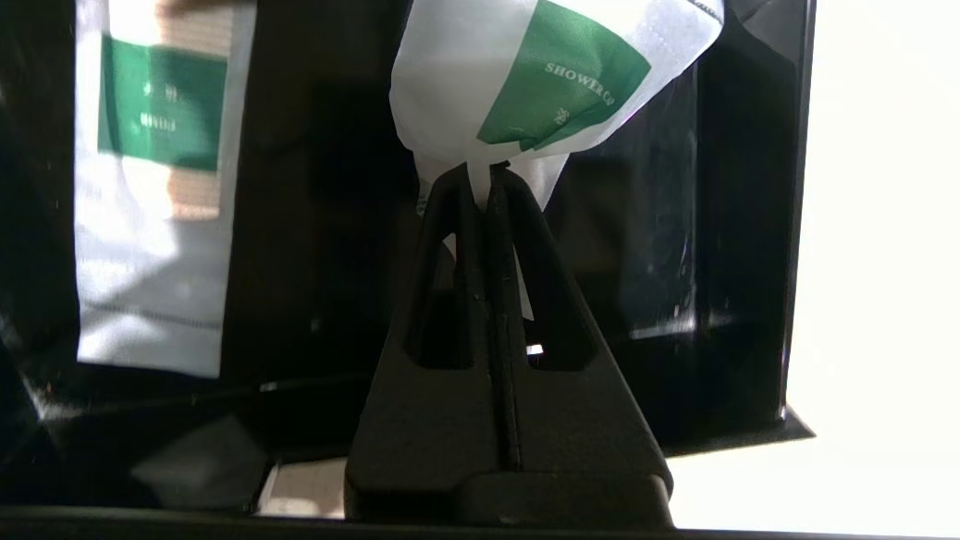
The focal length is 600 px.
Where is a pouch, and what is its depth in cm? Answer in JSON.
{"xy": [548, 49], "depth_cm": 10.8}
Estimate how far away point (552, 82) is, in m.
0.110
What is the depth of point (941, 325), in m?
0.186
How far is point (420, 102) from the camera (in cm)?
11.8
